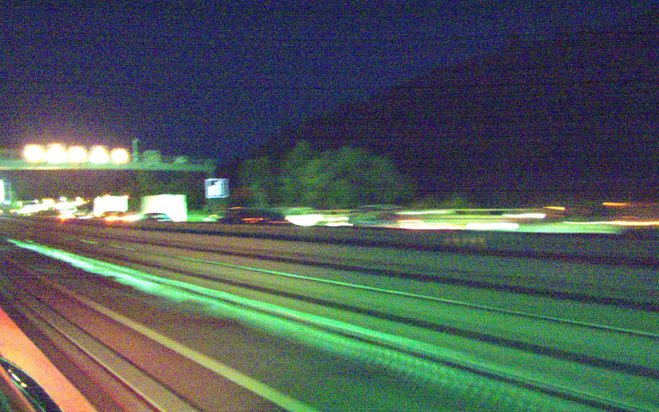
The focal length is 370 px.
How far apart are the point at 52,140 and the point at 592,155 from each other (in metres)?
76.0

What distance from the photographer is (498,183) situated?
64.5 metres

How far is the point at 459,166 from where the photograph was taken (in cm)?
7943

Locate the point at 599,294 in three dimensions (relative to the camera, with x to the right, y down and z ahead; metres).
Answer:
(1.35, 0.43, 1.88)

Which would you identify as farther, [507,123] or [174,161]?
[507,123]

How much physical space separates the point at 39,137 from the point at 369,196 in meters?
33.1

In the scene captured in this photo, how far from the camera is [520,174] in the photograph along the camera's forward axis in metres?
69.1

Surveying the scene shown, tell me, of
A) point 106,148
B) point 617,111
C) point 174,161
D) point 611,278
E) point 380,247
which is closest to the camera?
point 611,278

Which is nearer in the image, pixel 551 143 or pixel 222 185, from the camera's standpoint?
pixel 222 185

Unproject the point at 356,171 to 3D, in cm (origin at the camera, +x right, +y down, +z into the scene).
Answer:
(280, -342, 3792)

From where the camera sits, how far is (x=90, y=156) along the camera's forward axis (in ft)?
129

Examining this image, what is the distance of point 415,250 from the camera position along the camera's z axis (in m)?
2.50

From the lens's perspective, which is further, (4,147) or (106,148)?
(106,148)

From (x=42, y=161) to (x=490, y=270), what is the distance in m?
45.4

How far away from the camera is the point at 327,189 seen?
3941 cm

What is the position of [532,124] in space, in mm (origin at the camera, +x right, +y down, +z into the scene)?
(43219, -16953, 79285)

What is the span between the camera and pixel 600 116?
63324 millimetres

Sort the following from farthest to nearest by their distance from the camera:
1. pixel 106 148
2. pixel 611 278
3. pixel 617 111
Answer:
pixel 617 111, pixel 106 148, pixel 611 278

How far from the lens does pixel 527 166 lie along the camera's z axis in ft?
231

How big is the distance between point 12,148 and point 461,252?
45.3 meters

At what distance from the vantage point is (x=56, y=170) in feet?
122

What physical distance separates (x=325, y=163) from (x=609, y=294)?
38816 millimetres

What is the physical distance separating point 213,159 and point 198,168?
257 cm
